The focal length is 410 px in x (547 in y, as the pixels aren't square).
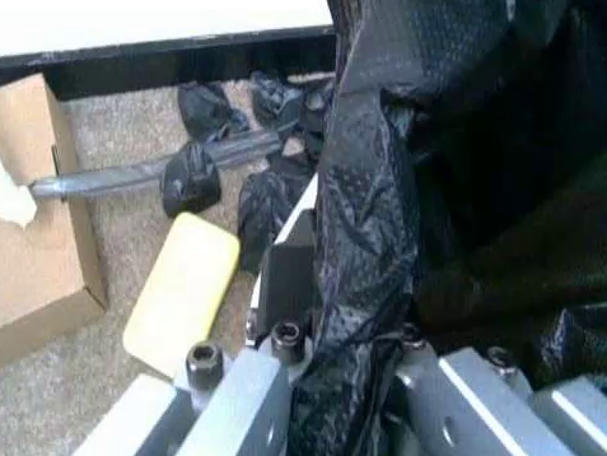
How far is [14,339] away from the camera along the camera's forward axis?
0.34 m

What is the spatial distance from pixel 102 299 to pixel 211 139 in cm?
17.4

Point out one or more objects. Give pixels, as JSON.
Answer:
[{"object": "bag", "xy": [372, 259]}]

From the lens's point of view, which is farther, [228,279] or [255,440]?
[228,279]

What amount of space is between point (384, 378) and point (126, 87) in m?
0.46

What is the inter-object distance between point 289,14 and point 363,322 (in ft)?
1.31

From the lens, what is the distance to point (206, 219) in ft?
1.40

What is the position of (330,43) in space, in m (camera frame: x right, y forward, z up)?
(0.030, 0.479, 0.159)

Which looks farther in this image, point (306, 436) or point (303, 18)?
point (303, 18)

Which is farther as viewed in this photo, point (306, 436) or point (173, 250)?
point (173, 250)

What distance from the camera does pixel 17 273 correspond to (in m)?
0.34

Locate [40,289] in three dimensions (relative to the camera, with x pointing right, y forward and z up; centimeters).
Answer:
(-22.1, 33.3, -3.9)

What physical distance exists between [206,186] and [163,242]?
0.203ft

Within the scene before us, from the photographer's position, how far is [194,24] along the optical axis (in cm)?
42.9

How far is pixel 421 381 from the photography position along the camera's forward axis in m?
0.09

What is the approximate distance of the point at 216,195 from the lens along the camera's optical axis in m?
0.43

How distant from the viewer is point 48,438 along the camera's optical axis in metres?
0.35

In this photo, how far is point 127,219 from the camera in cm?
42.0
